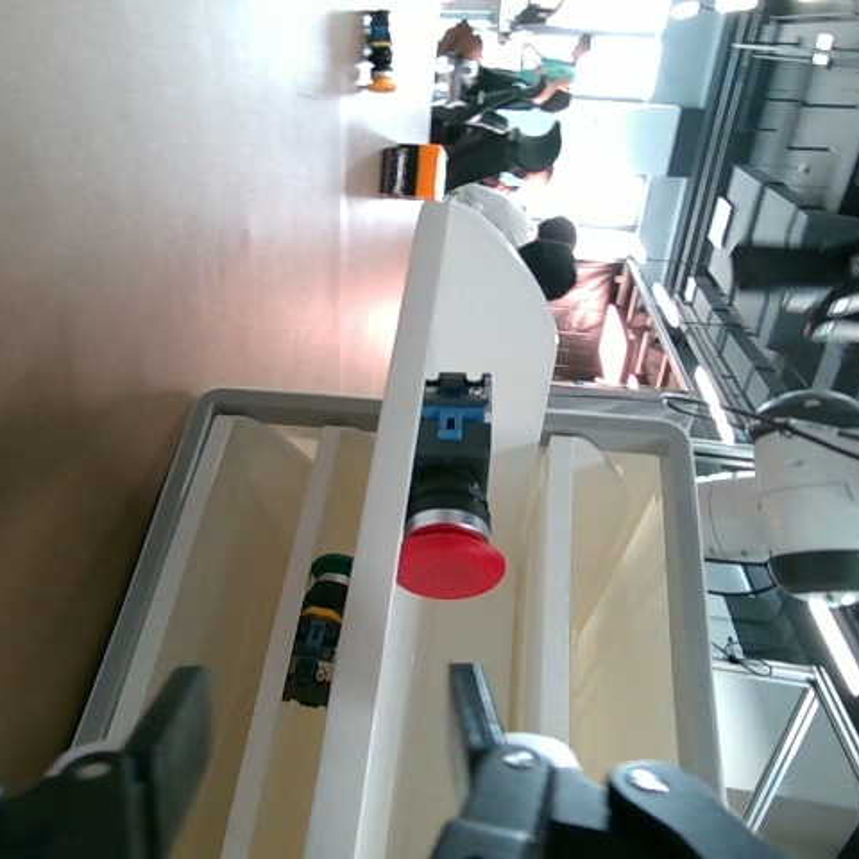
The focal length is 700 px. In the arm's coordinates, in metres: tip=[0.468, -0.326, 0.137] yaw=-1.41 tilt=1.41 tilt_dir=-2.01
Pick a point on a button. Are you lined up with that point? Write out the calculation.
Button: at (451, 537)
Spot straight below the gripper: (330, 699)
Offset right in the image ≈ 0.057 m
Offset up in the image ≈ 0.000 m
Image right, in the arm's axes = (cos(yaw), sin(yaw)) = (cos(-1.41), sin(-1.41)) = (0.160, -0.987)
Image up, in the arm's axes = (-sin(yaw), cos(yaw)) = (0.987, 0.160)
Move = offset right × image right + offset up × image up = 0.057 × (0.160, -0.987) + 0.000 × (0.987, 0.160) = (0.009, -0.056) m
Target = tip + move = (0.468, -0.326) + (0.009, -0.056) = (0.477, -0.382) m
Length of the move = √(0.009² + (-0.056)²) = 0.057 m
Lined up (within 0.02 m)? 0.057 ≥ 0.02, so no
